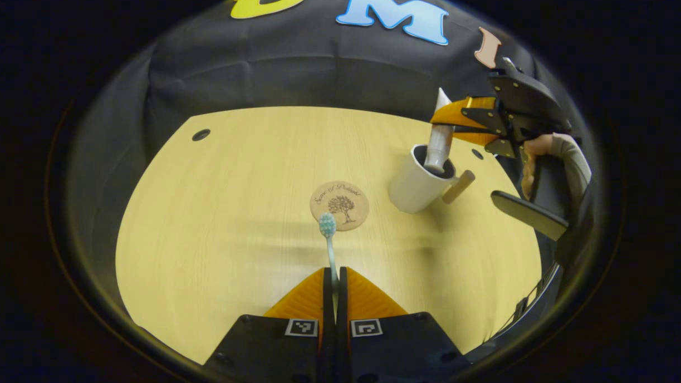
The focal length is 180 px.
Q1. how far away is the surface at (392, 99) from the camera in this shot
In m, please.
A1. 0.654

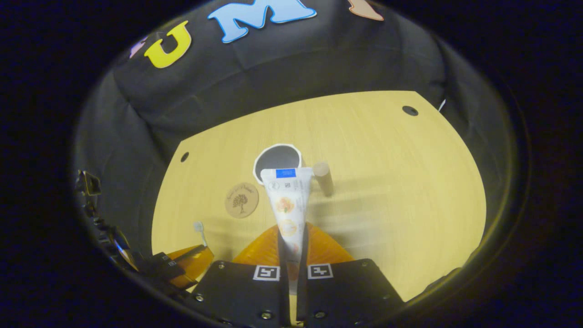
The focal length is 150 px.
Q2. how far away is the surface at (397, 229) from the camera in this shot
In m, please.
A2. 0.189

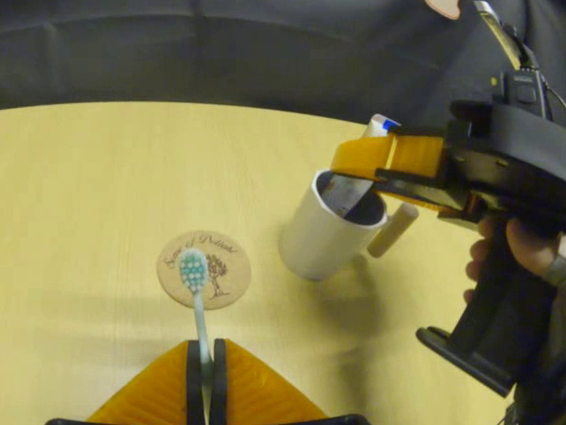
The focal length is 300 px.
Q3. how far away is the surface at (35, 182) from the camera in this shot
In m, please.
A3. 0.338

